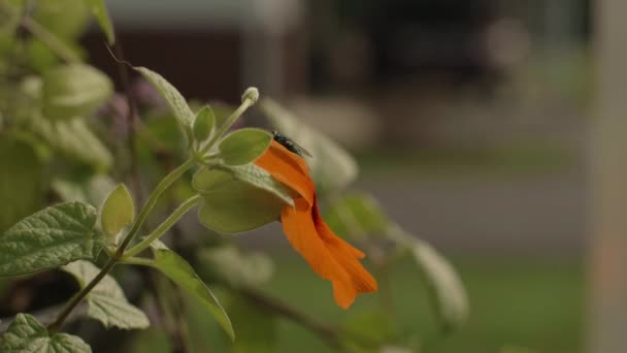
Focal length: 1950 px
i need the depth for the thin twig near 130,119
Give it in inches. The camera is 19.9 inches from the thin twig near 130,119.
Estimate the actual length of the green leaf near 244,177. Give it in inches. Maybe 0.7 inches.
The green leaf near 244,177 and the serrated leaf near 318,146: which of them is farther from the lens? The serrated leaf sits farther back.
